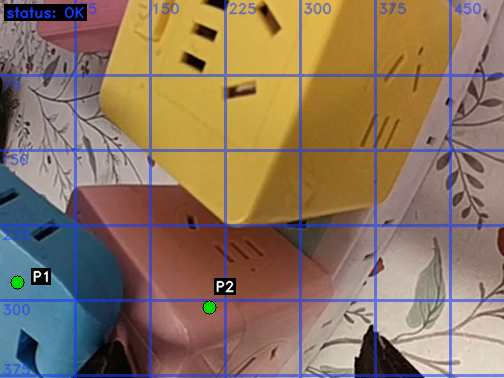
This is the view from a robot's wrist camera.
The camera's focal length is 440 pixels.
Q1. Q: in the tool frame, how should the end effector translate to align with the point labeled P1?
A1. left by 0.048 m, up by 0.025 m

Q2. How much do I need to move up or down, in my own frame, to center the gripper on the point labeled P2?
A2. up by 0.014 m

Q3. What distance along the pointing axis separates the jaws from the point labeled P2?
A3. 0.005 m

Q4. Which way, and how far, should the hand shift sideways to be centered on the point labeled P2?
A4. left by 0.007 m

